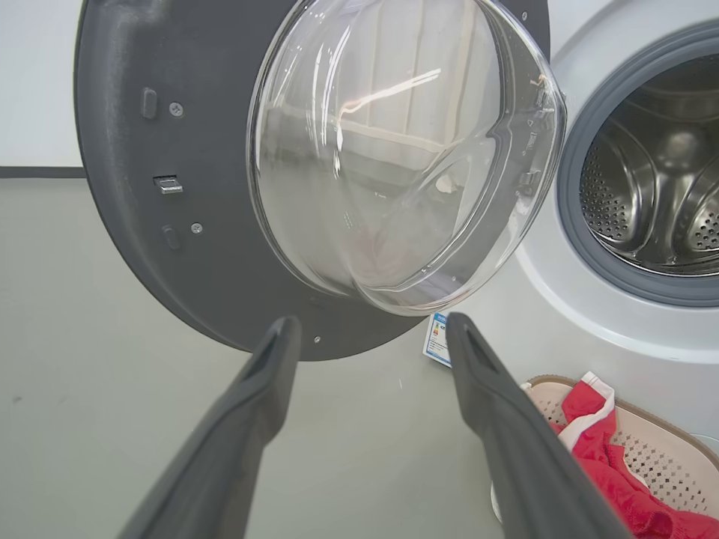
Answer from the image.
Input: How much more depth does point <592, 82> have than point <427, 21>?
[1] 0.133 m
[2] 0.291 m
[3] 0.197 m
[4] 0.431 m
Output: 3
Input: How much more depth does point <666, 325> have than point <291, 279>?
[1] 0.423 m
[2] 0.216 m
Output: 2
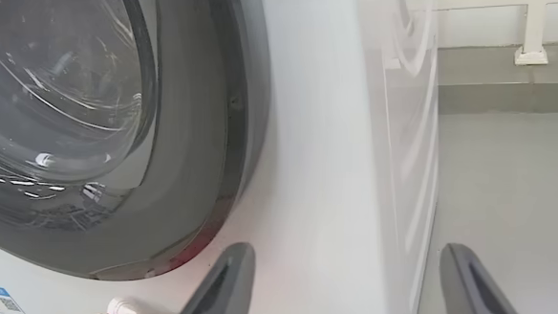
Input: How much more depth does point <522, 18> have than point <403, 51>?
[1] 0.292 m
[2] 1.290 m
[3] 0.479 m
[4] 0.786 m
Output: 4
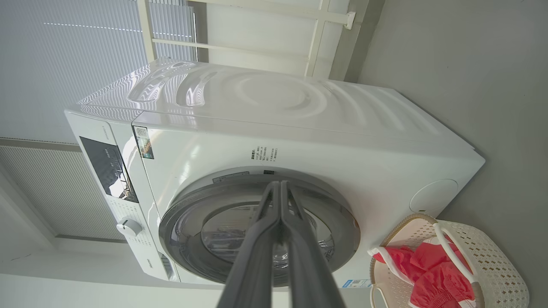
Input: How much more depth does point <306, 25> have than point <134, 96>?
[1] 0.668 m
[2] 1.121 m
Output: 1
